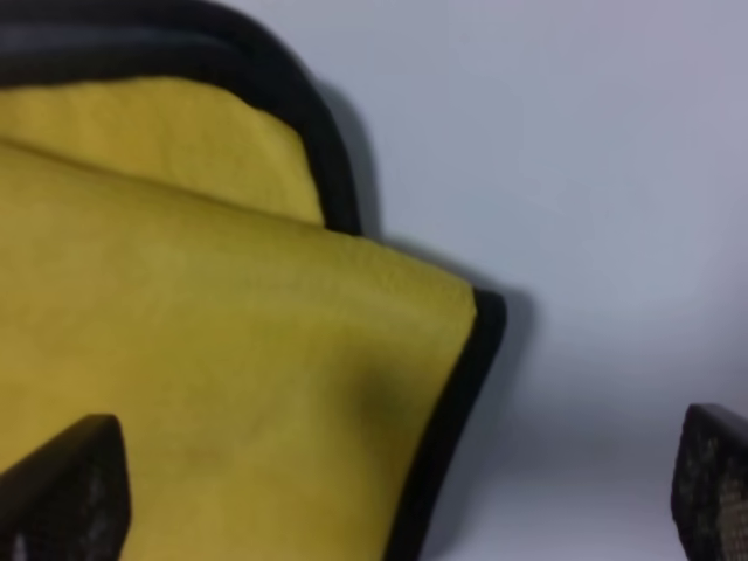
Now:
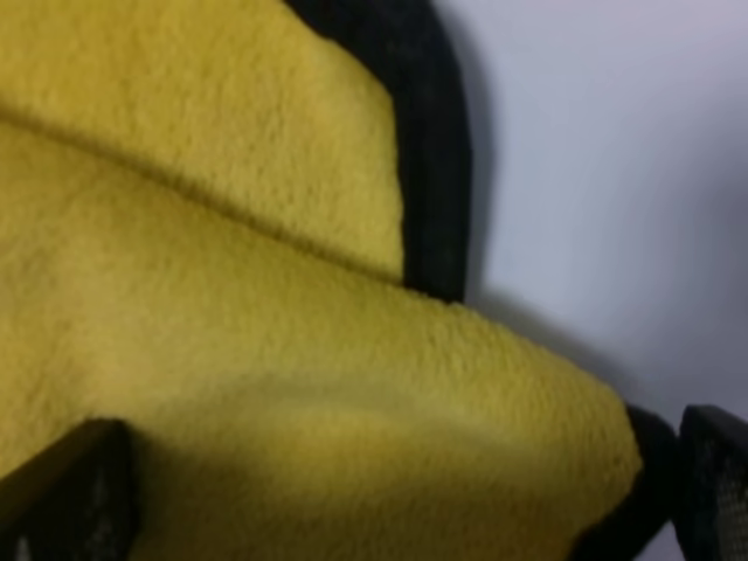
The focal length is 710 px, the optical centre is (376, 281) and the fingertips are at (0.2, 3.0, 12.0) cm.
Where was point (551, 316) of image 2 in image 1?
[437, 248]
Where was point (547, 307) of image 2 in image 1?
[433, 243]
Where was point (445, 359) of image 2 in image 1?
[353, 260]
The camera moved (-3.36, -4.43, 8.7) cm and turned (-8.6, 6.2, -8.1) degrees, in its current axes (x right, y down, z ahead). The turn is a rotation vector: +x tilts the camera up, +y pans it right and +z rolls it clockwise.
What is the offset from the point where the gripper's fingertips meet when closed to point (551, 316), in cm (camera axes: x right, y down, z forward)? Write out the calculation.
Same point in image 1: (437, 248)
Lens distortion: small
With the camera's turn undone = (437, 248) rotated by (8.6, -6.2, 8.1) degrees = (372, 144)
Parallax in x = 372 - 551 = -179 px
Pixels from centre = 372 - 376 = -4 px
Depth = (focal length * move right - pixels from centre * move ahead) / parallax = (710 * (-3.36) - (-4) * 8.7) / (-179) = (-2385.6 - (-34.8)) / (-179) = -2350.8 / (-179) = 13.1 cm
Right of the camera = (x - centre x) * depth / focal length = (551 - 376) * 13.1 / 710 = 3.2 cm
Down from the camera = (y - centre y) * depth / focal length = (316 - 281) * 13.1 / 710 = 0.6 cm
From the fingertips = (right, down, depth) - fingertips = (3.2, 0.6, 13.1) - (0.2, 3.0, 12.0) = (3.0, -2.4, 1.1) cm
Between the fingers? no
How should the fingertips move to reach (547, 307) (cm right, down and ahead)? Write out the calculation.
Same point in image 1: (433, 243)
Lens distortion: small
With the camera's turn undone = (433, 243) rotated by (8.6, -6.2, 8.1) degrees = (369, 138)
Parallax in x = 369 - 547 = -178 px
Pixels from centre = 369 - 376 = -7 px
Depth = (focal length * move right - pixels from centre * move ahead) / parallax = (710 * (-3.36) - (-7) * 8.7) / (-178) = (-2385.6 - (-60.9)) / (-178) = -2324.7 / (-178) = 13.1 cm
Right of the camera = (x - centre x) * depth / focal length = (547 - 376) * 13.1 / 710 = 3.2 cm
Down from the camera = (y - centre y) * depth / focal length = (307 - 281) * 13.1 / 710 = 0.5 cm
From the fingertips = (right, down, depth) - fingertips = (3.2, 0.5, 13.1) - (0.2, 3.0, 12.0) = (3.0, -2.5, 1.1) cm
Between the fingers? no
